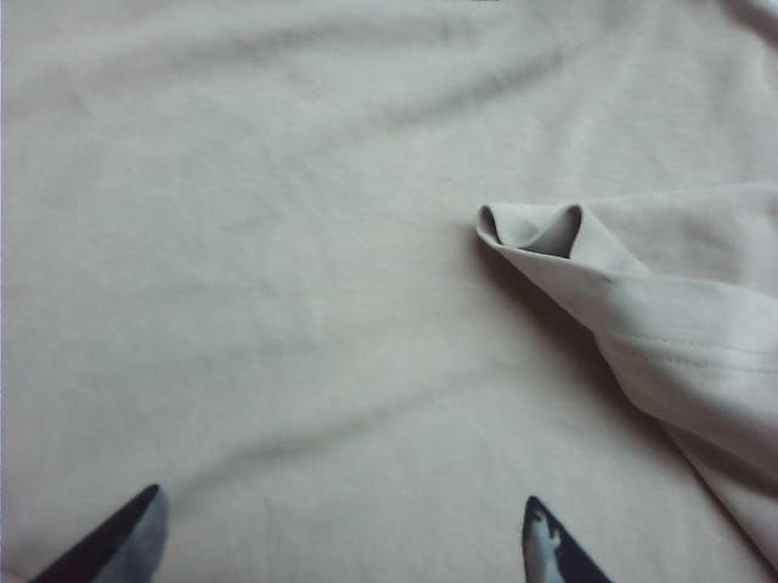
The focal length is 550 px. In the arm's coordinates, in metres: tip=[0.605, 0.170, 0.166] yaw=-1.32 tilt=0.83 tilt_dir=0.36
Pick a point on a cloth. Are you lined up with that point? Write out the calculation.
Cloth: at (263, 321)
Where the gripper would land, going straight down: (407, 474)
Gap right in the image ≈ -0.057 m
Gap up in the image ≈ 0.055 m
Image right, in the arm's axes = (cos(yaw), sin(yaw)) = (cos(-1.32), sin(-1.32)) = (0.248, -0.969)
Image up, in the arm's axes = (-sin(yaw), cos(yaw)) = (0.969, 0.248)
Move = gap right * image right + gap up * image up = -0.057 * (0.248, -0.969) + 0.055 * (0.969, 0.248) = (0.039, 0.069) m
New position = tip + move = (0.605, 0.170) + (0.039, 0.069) = (0.644, 0.239) m
Distance to move = sqrt(0.039^2 + 0.069^2) = 0.079 m
Lined up (within 0.02 m)? 0.079 >= 0.02, so no
